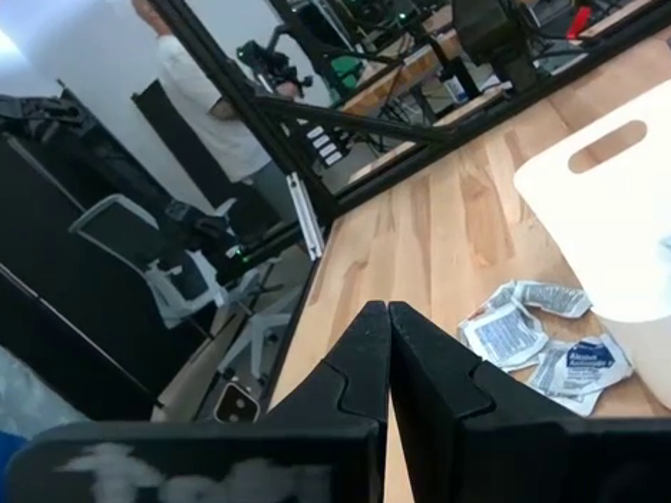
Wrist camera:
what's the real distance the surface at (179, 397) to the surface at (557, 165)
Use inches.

It's about 116.9 in.

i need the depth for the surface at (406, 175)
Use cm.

74.4 cm from the camera.

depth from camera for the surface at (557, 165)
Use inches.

That's 13.5 in.

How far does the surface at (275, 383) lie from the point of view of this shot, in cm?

Somewhere near 50.2 cm.

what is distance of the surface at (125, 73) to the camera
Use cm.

350.2 cm.

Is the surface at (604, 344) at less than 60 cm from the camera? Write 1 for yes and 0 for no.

1

